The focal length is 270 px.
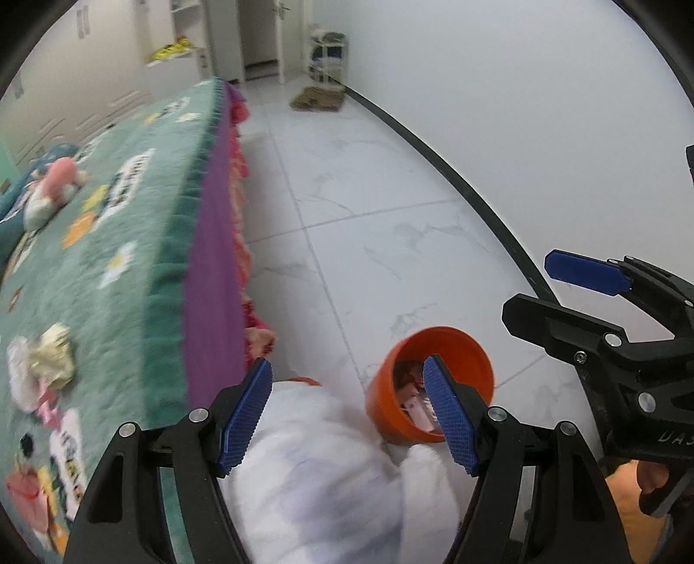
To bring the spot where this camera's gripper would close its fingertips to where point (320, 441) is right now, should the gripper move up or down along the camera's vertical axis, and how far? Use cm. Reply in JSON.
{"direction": "down", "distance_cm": 8.8}

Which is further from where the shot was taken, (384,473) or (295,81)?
(295,81)

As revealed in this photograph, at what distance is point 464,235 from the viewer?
1029mm

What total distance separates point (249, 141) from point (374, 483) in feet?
5.877

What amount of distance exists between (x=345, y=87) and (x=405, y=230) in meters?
1.948

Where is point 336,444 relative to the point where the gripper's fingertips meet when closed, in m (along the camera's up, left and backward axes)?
(-0.095, 0.008, -0.081)

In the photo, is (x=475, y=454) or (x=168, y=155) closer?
(x=475, y=454)

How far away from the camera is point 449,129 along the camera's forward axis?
1.066 metres

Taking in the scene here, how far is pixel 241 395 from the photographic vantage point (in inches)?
3.43

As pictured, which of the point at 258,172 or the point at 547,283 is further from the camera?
the point at 258,172

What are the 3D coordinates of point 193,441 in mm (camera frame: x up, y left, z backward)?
(-43, 45, -61)

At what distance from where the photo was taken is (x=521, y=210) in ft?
2.850

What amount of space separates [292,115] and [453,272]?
166.4 cm

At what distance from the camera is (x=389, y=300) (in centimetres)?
85.3

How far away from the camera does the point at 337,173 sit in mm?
1203

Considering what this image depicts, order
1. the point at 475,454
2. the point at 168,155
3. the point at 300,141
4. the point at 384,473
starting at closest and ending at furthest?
1. the point at 475,454
2. the point at 384,473
3. the point at 168,155
4. the point at 300,141

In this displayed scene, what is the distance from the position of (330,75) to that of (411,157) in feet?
5.898

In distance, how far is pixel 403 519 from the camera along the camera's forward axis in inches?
5.70

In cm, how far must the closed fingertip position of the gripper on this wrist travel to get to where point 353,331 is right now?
66.7

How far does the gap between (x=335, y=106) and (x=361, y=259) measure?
1541mm

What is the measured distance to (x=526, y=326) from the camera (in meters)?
0.088

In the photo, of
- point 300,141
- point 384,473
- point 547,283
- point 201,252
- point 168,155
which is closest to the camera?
point 384,473

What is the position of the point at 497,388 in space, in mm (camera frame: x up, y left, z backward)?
(-284, -477, -707)

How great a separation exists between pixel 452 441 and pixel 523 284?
108.4 centimetres

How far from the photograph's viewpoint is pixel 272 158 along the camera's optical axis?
1278 millimetres

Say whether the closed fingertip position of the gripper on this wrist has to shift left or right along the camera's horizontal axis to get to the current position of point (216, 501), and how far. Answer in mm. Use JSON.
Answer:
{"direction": "left", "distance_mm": 31}

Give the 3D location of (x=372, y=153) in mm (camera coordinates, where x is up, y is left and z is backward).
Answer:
(806, -147, -1328)
